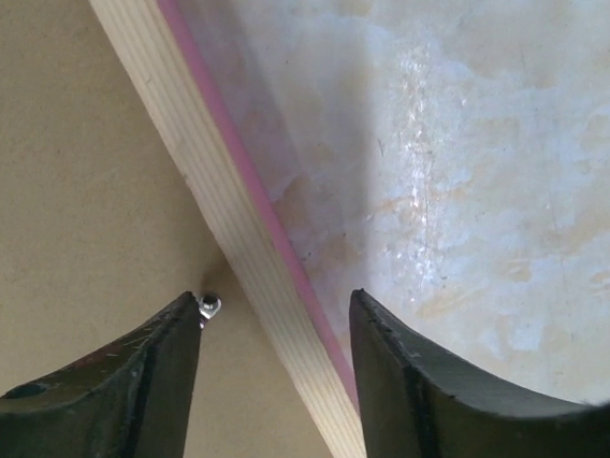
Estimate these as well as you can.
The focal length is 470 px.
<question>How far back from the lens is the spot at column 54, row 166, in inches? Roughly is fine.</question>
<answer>Looks like 6 in.</answer>
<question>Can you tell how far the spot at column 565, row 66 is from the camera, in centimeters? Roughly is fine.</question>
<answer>The depth is 14 cm.</answer>
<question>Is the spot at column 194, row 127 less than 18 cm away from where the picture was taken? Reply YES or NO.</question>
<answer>YES</answer>
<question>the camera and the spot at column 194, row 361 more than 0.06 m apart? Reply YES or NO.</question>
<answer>YES</answer>
